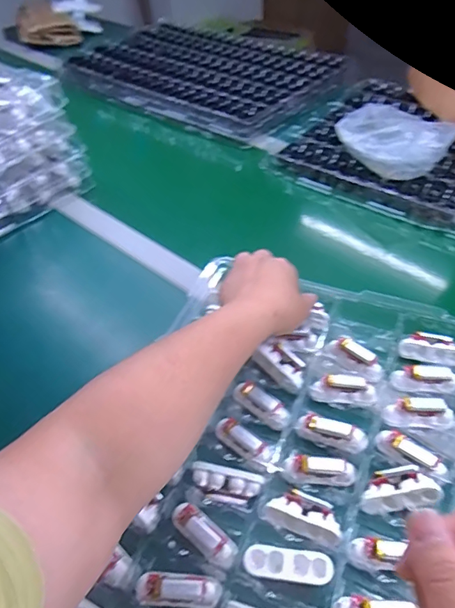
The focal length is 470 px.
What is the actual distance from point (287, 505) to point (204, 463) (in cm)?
7.8

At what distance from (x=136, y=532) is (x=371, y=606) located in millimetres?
180

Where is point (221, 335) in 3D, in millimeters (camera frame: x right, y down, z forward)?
(-5, 25, 374)

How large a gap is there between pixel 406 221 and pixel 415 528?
1.731ft

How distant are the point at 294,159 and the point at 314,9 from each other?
6.329ft

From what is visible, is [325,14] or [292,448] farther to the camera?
[325,14]

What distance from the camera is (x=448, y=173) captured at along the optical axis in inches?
27.42

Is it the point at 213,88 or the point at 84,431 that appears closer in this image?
the point at 84,431

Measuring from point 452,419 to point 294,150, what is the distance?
0.506 metres

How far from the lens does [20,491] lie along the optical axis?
9.48 inches

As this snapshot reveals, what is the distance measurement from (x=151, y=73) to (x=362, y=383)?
811 mm

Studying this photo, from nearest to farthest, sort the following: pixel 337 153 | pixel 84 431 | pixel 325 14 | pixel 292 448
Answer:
pixel 84 431
pixel 292 448
pixel 337 153
pixel 325 14

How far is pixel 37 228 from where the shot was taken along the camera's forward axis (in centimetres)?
71.0

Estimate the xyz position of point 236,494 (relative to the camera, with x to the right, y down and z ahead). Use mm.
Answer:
(7, 162, 399)

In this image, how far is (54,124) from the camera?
68.2 cm

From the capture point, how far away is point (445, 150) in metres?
0.658

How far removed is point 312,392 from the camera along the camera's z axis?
459 millimetres

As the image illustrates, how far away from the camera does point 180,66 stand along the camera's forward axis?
0.989 metres

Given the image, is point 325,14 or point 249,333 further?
point 325,14

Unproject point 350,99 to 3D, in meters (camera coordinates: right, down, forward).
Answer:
(0.235, -0.390, 0.893)

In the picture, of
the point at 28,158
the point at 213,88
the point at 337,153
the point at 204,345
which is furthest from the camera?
the point at 213,88

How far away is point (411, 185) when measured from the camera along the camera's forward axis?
2.254ft

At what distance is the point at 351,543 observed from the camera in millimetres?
365
